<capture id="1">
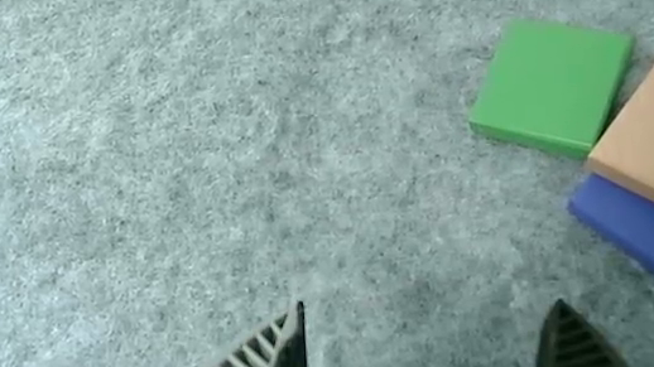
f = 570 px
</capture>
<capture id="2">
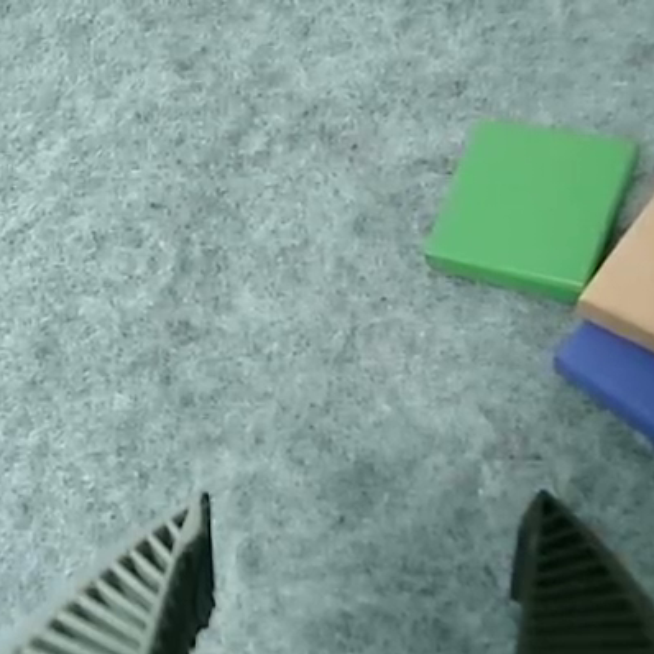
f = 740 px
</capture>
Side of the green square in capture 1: right.
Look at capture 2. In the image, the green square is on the right.
